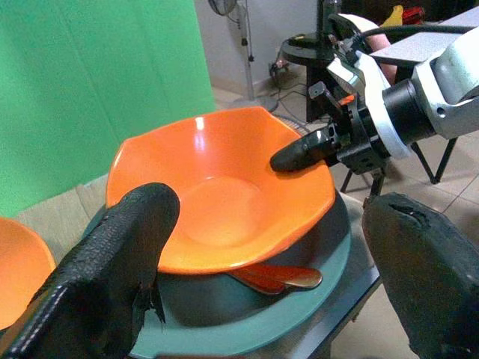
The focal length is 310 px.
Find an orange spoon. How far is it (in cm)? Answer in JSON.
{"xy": [272, 277], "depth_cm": 22.9}
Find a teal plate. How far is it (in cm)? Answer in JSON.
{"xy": [224, 329], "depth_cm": 21.4}
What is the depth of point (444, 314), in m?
0.06
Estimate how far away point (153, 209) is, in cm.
8.3
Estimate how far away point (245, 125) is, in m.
0.34
